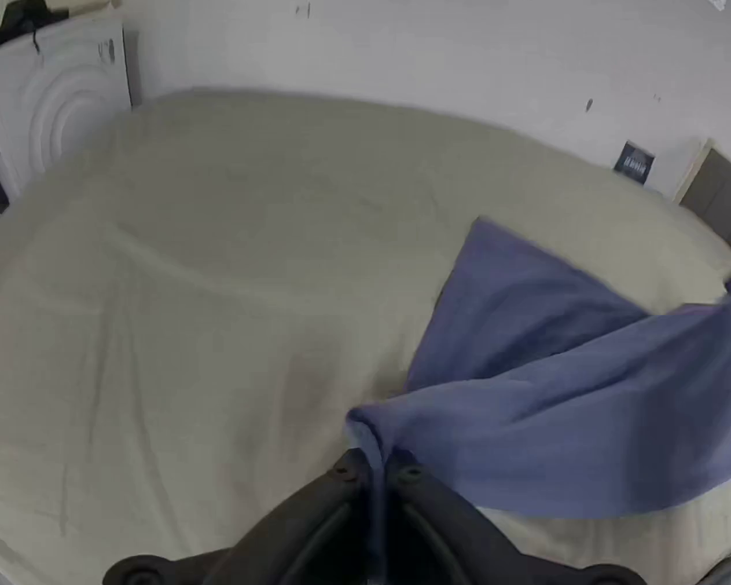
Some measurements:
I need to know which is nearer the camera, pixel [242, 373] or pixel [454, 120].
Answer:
Pixel [242, 373] is closer.
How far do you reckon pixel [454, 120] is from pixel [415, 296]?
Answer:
Looks like 74.2 cm.
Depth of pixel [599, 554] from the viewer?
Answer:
I'd estimate 16.4 cm.
